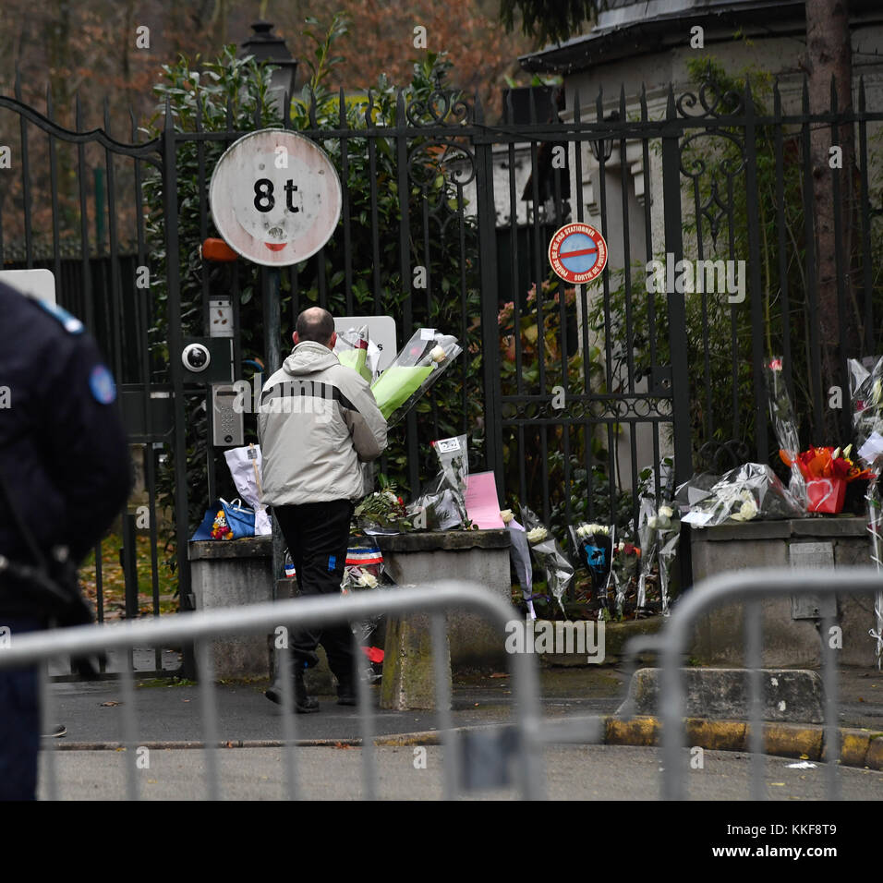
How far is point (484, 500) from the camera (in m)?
17.281
